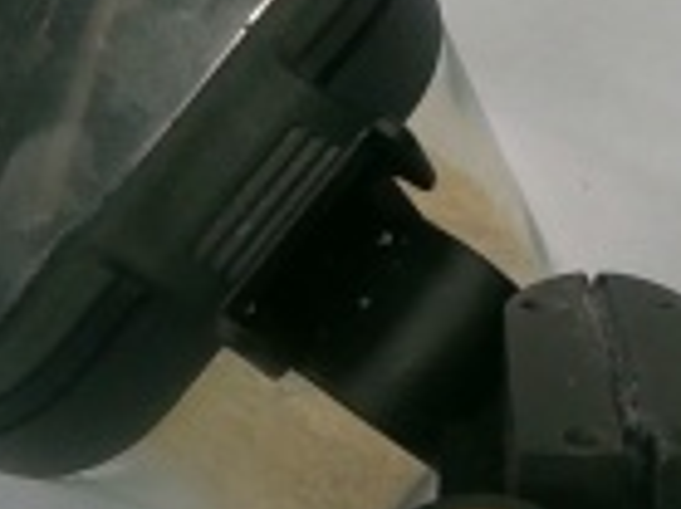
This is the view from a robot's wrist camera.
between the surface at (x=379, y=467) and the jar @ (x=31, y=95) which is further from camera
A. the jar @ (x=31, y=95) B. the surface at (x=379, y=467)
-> B
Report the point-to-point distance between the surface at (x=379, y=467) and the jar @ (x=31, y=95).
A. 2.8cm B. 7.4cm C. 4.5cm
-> B
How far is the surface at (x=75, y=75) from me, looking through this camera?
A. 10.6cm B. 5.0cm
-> A
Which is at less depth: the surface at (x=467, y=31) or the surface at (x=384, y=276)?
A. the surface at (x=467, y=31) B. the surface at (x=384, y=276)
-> B
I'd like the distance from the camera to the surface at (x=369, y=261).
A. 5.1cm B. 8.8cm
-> B
